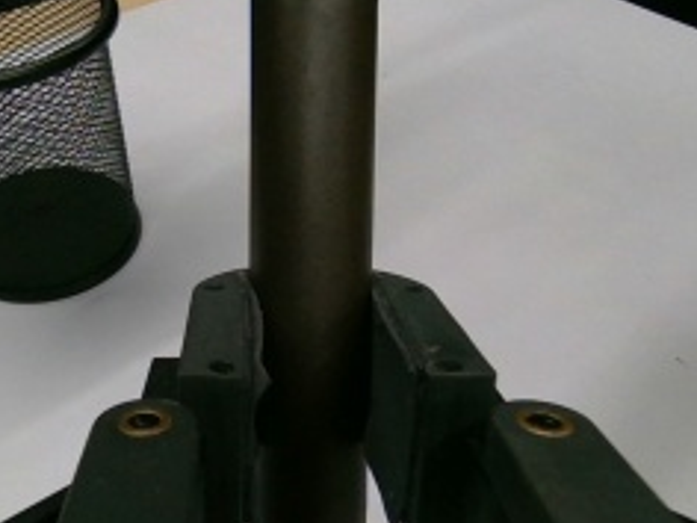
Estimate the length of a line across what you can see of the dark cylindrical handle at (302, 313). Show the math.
True span: about 1.4 cm
Endpoints: (263, 313), (370, 315)
Apparent span = sqrt((370 - 263)^2 + (315 - 313)^2) = 107 px
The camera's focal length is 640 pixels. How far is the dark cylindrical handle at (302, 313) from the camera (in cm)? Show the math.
Depth = focal length * true span / apparent span = 640 * 1.4 / 107 = 8.4 cm
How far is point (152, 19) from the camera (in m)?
0.415
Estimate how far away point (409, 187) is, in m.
0.312
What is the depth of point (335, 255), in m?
0.084
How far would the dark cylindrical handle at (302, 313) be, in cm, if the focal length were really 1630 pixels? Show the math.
Depth = focal length * true span / apparent span = 1630 * 1.4 / 107 = 21.3 cm
